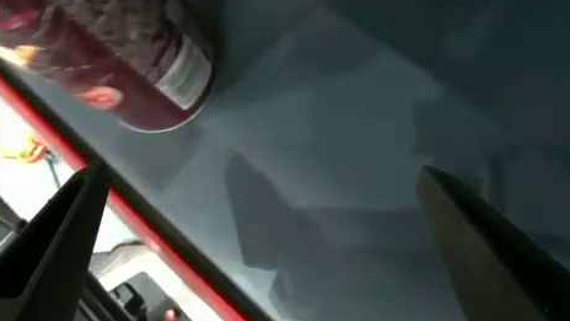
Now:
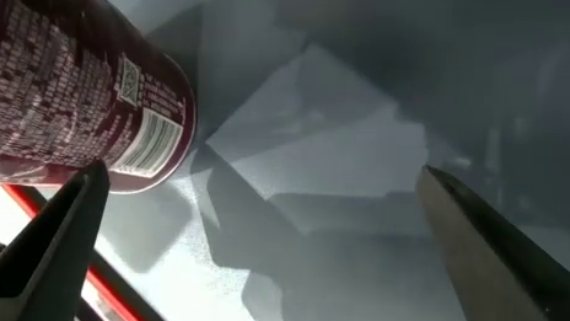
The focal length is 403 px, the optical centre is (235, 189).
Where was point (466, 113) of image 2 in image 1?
[406, 21]
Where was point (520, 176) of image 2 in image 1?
[451, 68]
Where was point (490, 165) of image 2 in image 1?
[427, 61]
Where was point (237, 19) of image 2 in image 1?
out of view
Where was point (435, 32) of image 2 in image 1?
out of view
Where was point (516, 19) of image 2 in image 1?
out of view
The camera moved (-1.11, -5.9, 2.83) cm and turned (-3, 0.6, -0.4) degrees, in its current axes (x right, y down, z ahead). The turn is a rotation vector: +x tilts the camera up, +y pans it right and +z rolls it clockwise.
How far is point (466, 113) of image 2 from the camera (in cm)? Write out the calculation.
Same point in image 1: (406, 21)
Lens distortion: small
Corrected for the turn = (406, 21) rotated by (3, -0.6, 0.4) degrees = (406, -2)
Parallax in y = -2 - 113 = -115 px
Pixels from centre = -2 - 189 = -191 px
Depth = (focal length * move down - pixels from centre * move ahead) / parallax = (403 * (-5.9) - (-191) * 2.83) / (-115) = (-2377.7 - (-540.53)) / (-115) = -1837.17 / (-115) = 16.0 cm
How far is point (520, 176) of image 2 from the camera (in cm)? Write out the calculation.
Same point in image 1: (451, 68)
Lens distortion: small
Corrected for the turn = (451, 68) rotated by (3, -0.6, 0.4) degrees = (450, 47)
Parallax in y = 47 - 176 = -129 px
Pixels from centre = 47 - 189 = -142 px
Depth = (focal length * move down - pixels from centre * move ahead) / parallax = (403 * (-5.9) - (-142) * 2.83) / (-129) = (-2377.7 - (-401.86)) / (-129) = -1975.84 / (-129) = 15.3 cm
